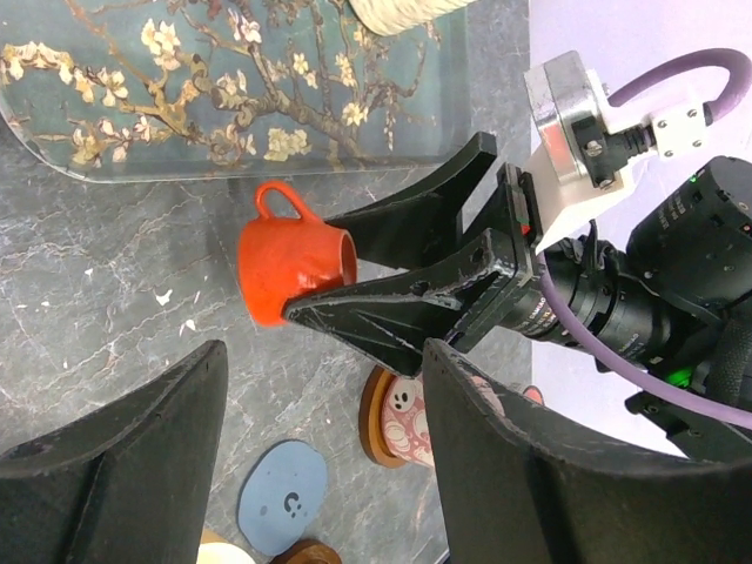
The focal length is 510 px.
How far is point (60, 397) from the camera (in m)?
0.255
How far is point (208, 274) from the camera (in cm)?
31.8
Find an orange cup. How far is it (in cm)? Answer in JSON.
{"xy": [297, 259], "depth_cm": 27.2}
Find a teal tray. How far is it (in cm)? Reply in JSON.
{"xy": [153, 88], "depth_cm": 27.9}
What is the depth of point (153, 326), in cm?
29.2
